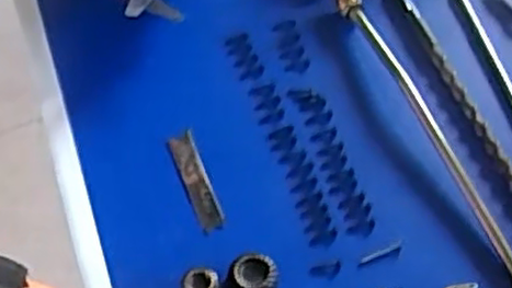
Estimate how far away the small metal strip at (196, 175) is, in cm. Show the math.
Endpoints: (176, 136), (215, 231)
Actual size: about 8.8 cm
Apparent size = sqrt((215 - 176)^2 + (231 - 136)^2) = 103 px
Focal length: about 750 px
Depth = focal length * actual size / apparent size = 750 * 8.8 / 103 = 64.1 cm
